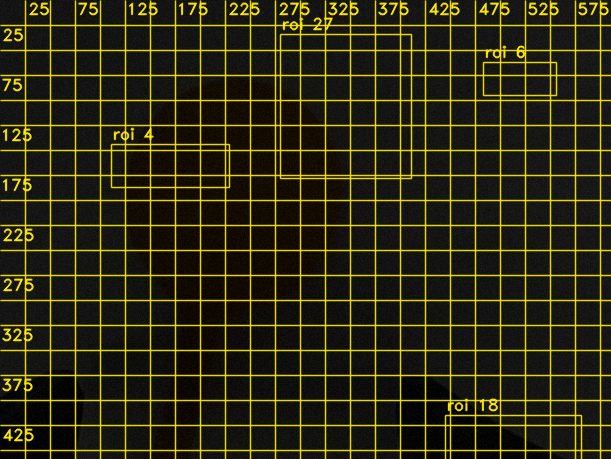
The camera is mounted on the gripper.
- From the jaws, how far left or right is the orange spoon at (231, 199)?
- Measured sideways from the fingers, the position of the orange spoon at (231, 199) is 1 mm left.
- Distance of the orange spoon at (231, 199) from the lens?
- The depth of the orange spoon at (231, 199) is 143 mm.
